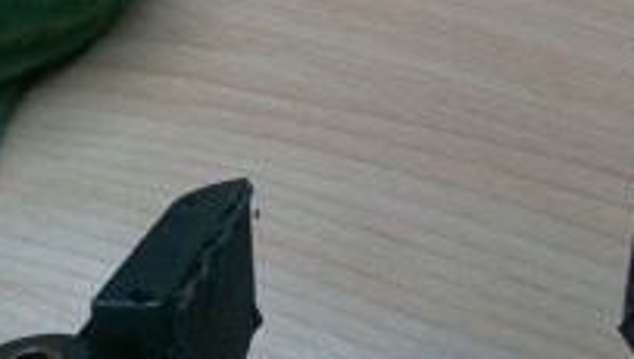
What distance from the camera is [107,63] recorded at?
20.7 cm

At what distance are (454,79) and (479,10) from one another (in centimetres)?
3.1

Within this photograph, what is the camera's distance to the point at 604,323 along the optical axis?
0.458ft

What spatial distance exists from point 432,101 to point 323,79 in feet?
0.10

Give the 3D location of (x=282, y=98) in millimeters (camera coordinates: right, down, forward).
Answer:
(-9, -23, 190)

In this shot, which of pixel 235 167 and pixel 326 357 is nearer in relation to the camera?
pixel 326 357

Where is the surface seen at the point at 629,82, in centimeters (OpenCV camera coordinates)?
(8.6, -2.7, 17.9)

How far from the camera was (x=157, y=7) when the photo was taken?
22.1cm

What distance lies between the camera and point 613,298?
14.2cm

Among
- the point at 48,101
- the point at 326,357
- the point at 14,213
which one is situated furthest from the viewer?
the point at 48,101

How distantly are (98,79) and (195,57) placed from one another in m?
0.03

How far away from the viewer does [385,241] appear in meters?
0.16

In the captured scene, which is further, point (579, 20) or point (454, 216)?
point (579, 20)

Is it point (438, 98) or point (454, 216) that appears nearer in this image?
point (454, 216)

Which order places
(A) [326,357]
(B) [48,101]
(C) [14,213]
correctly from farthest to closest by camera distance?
(B) [48,101] → (C) [14,213] → (A) [326,357]

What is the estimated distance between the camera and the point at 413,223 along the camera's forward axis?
161mm

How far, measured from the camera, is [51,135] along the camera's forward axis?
19.2 cm

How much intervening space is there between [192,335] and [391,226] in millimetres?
93

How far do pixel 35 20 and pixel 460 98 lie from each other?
11.8 centimetres

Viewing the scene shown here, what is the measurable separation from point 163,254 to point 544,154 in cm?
11.7

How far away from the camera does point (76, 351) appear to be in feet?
0.23

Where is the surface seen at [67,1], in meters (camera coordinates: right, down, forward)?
(-0.068, -0.049, 0.193)

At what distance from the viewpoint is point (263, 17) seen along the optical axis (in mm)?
212
